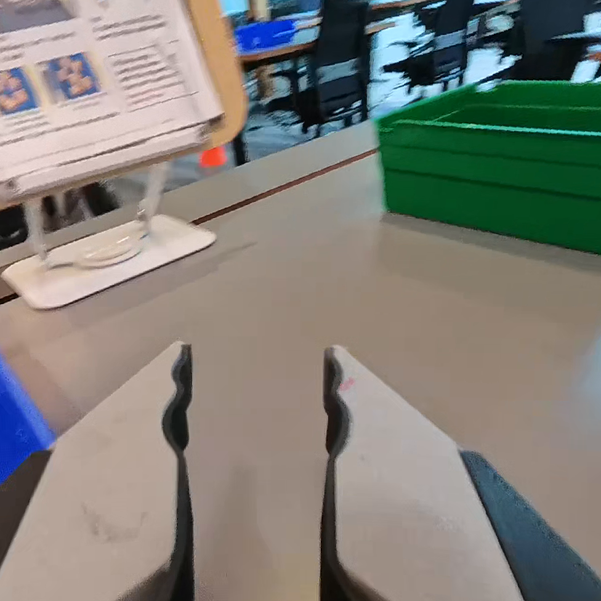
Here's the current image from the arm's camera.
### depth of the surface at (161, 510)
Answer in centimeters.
Approximately 7.4cm.

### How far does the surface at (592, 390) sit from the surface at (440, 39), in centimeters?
approx 413.1cm

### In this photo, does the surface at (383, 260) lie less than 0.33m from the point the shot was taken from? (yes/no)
no

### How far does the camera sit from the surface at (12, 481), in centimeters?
Roughly 7.7cm from the viewpoint.

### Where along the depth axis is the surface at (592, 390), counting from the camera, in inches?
It's roughly 13.0in from the lens.

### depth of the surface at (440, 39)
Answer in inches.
Its depth is about 156.5in.

